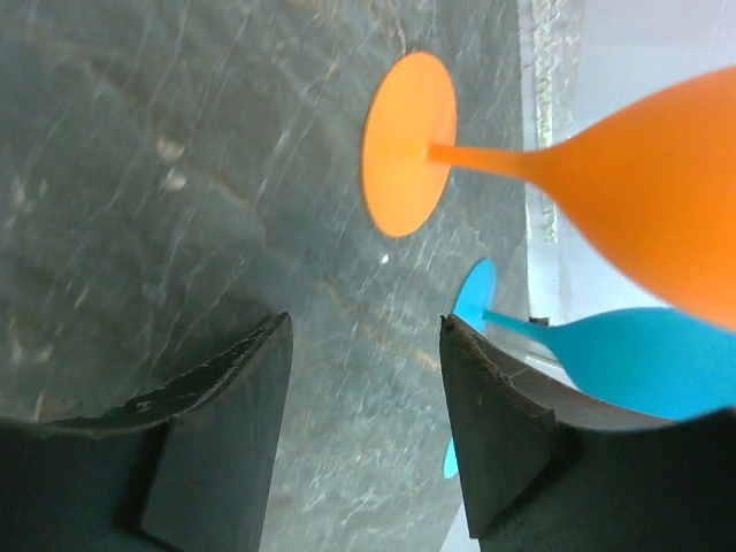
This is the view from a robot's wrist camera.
Input: which is nearer, the spot at pixel (247, 286) or the spot at pixel (175, 407)
Output: spot at pixel (175, 407)
Input: which is nearer, the spot at pixel (246, 536) or the spot at pixel (687, 184)
Output: spot at pixel (246, 536)
Input: which is nearer, the spot at pixel (453, 480) or the spot at pixel (582, 404)
Output: spot at pixel (582, 404)
Input: How far is it from the spot at pixel (246, 536) over to the spot at pixel (687, 184) in centimetres? No need to be exact. Leave out the unit.
Output: 14
Input: The spot at pixel (470, 125) is how far from the camera in centimetres? No need to be exact. Leave out the unit.
Output: 23
Input: Estimate the distance that separates the spot at pixel (247, 286) and the spot at pixel (453, 480). I need it in centimetres. No need to be exact. Leave out the unit.
Output: 35
Input: Q: distance between the spot at pixel (470, 125) and the spot at pixel (175, 407) in centimetres? No need to be exact. Leave out the unit.
Output: 20
